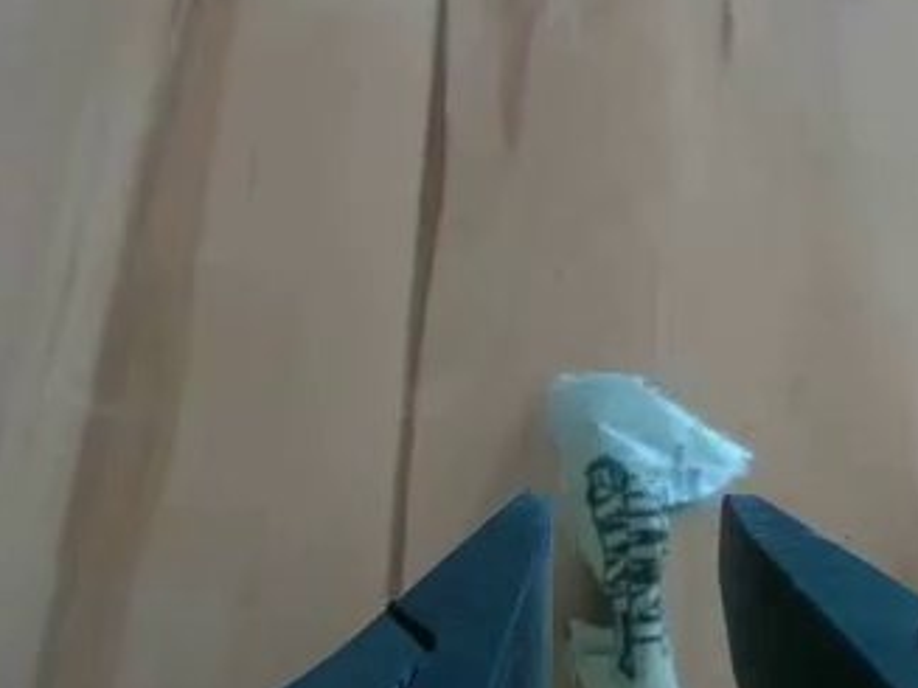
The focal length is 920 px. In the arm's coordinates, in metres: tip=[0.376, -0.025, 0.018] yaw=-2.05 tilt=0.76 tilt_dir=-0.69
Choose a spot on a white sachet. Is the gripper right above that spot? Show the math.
White sachet: pixel (647, 461)
Going straight down, the gripper lands at: (622, 569)
Gap right in the picture ≈ 0.004 m
Gap up in the picture ≈ 0.016 m
Picture right, in the arm's axes = (cos(yaw), sin(yaw)) = (cos(-2.05), sin(-2.05)) = (-0.461, -0.887)
Picture up, in the arm's axes = (-sin(yaw), cos(yaw)) = (0.887, -0.461)
Move = gap right × picture right + gap up × picture up = 0.004 × (-0.461, -0.887) + 0.016 × (0.887, -0.461) = (0.012, -0.011) m
Goal = tip + move = (0.376, -0.025) + (0.012, -0.011) = (0.388, -0.036) m
Length of the move = √(0.012² + (-0.011)²) = 0.016 m
Lined up (within 0.02 m)? 0.016 < 0.02, so yes
